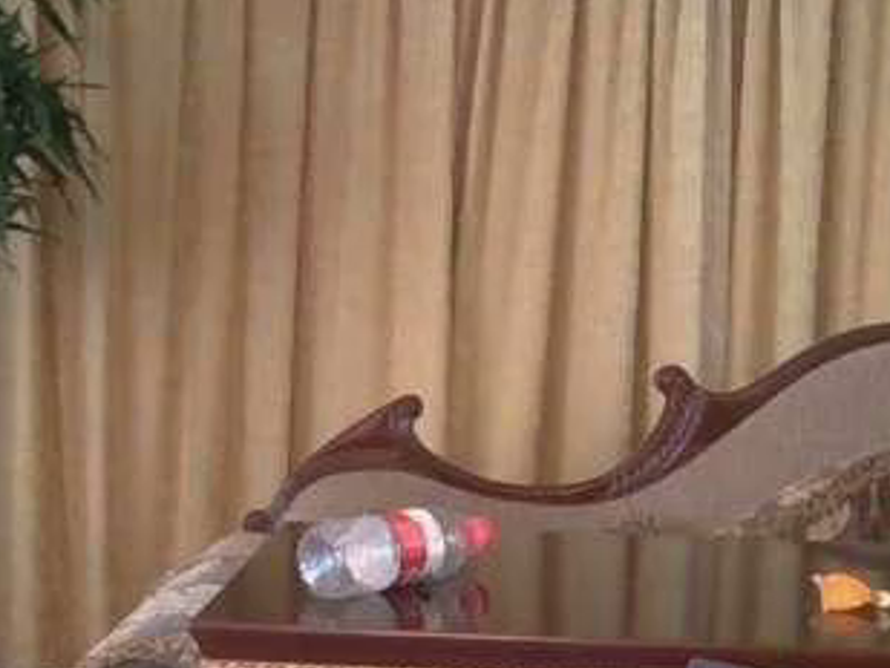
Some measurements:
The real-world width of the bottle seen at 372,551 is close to 2.3 in.
